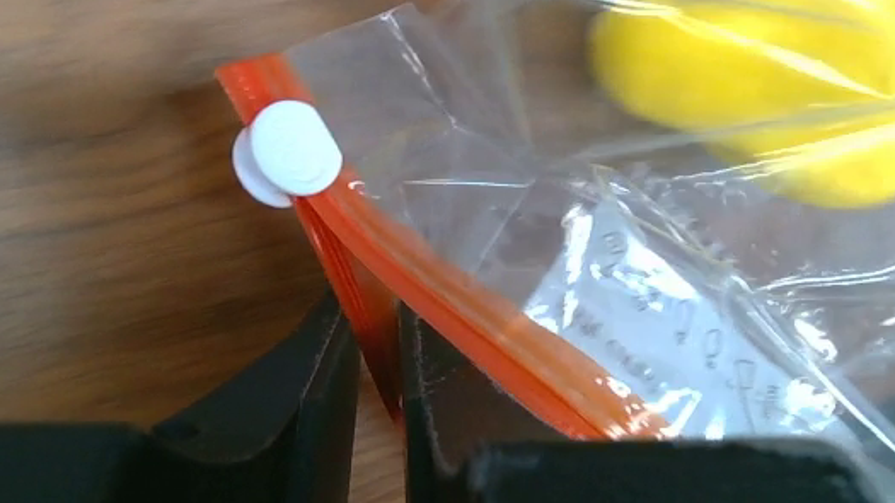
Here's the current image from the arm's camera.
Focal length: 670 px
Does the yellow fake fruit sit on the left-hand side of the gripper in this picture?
No.

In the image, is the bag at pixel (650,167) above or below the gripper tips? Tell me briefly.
The bag at pixel (650,167) appears above the gripper tips in the image.

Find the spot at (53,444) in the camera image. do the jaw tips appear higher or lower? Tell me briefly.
In the camera image, the jaw tips appear higher than the spot at (53,444).

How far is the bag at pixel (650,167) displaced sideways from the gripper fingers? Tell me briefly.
For the bag: 7.4cm to the right.

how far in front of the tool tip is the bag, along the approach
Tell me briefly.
Approximately 4.8cm.

